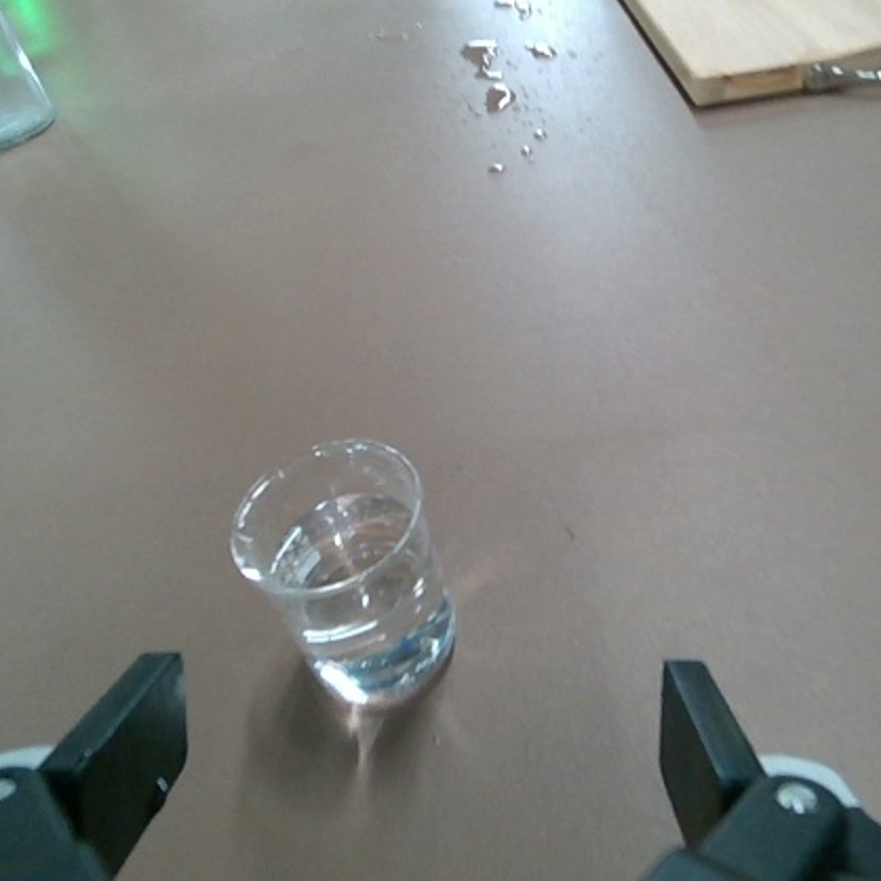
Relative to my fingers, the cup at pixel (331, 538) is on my left.
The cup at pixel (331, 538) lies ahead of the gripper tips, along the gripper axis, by 0.06 meters.
